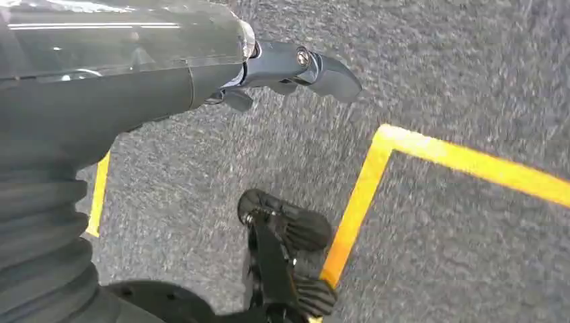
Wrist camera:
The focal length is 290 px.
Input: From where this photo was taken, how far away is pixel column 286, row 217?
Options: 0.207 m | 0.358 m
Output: 0.358 m
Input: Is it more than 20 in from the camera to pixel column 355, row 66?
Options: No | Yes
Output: No
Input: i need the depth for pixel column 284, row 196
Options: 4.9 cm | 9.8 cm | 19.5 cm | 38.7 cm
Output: 38.7 cm
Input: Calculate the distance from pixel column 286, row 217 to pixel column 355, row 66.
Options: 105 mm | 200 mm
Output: 200 mm
